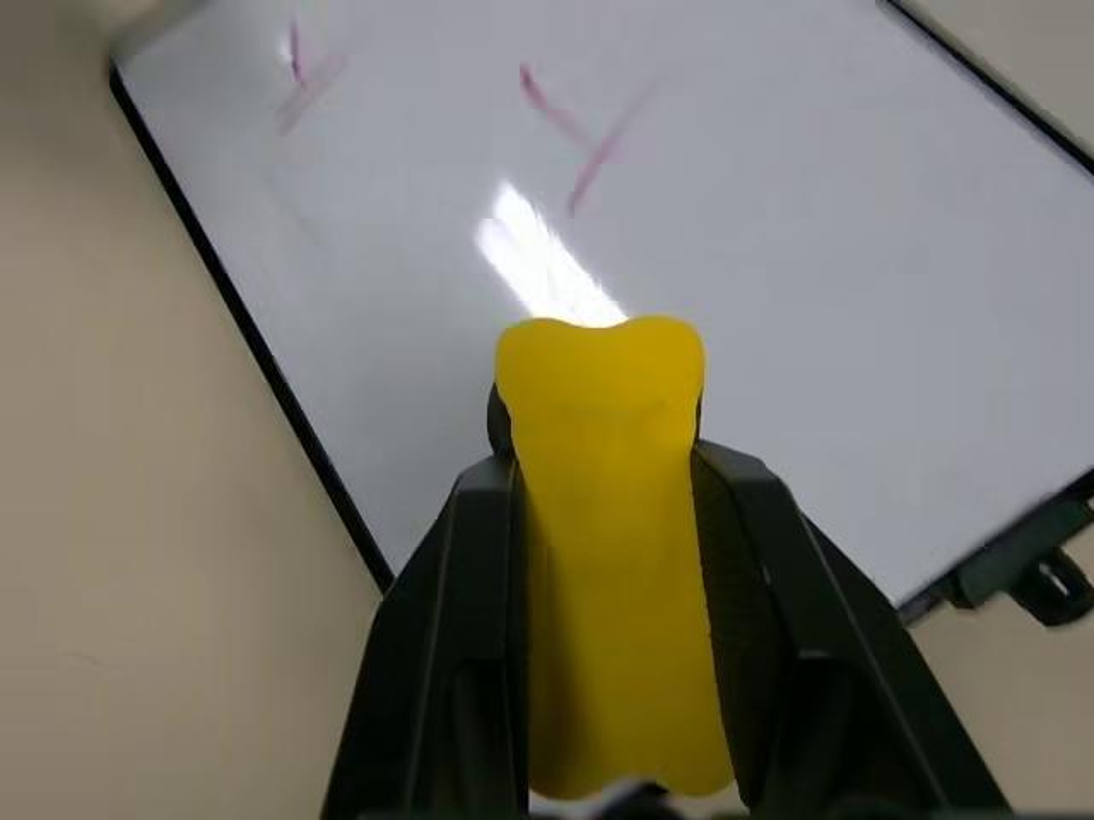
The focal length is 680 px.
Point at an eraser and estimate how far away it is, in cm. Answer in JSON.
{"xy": [609, 515], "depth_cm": 9.0}
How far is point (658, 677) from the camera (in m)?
0.083
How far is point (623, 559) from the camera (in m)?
0.088
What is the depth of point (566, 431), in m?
0.095
